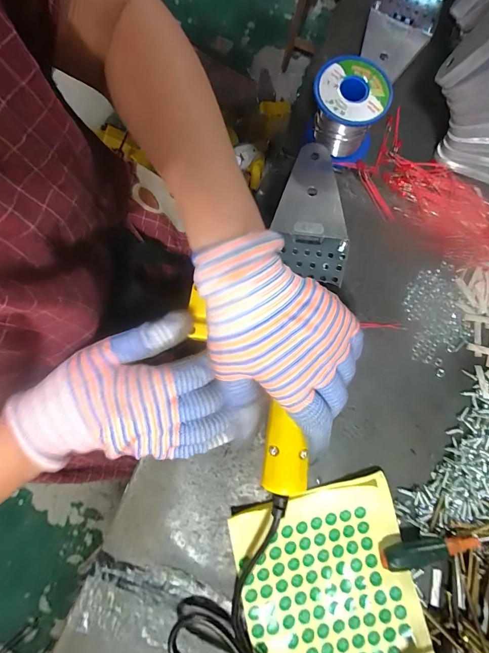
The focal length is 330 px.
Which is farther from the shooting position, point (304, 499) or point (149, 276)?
point (149, 276)

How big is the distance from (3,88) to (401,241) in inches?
11.79

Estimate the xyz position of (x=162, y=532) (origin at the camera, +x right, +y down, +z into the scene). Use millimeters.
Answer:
(-59, 157, 287)

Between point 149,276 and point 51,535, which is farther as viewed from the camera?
point 51,535

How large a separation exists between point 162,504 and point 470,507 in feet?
0.823

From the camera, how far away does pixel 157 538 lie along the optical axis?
0.286 m

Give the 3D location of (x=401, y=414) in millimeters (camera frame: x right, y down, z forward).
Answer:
(139, 74, 277)

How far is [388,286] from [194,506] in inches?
9.80

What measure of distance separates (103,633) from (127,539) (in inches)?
2.44

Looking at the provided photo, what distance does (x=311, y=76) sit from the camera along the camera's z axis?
0.320m

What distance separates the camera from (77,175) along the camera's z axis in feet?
0.725

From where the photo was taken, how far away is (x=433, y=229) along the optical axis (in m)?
0.284

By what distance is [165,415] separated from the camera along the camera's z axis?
0.785 ft

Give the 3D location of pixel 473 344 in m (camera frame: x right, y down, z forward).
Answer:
(0.209, 0.014, 0.274)

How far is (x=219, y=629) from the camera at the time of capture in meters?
0.275

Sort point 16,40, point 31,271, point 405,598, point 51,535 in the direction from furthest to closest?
point 51,535, point 405,598, point 31,271, point 16,40

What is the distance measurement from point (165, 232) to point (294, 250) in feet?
0.588

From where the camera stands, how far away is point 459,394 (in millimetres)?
274

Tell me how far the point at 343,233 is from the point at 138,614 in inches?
13.22

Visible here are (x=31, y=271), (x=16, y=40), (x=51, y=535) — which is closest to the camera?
(x=16, y=40)

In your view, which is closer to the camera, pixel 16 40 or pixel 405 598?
pixel 16 40

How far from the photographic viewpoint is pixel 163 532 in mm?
286

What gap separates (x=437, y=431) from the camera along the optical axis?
0.274 meters
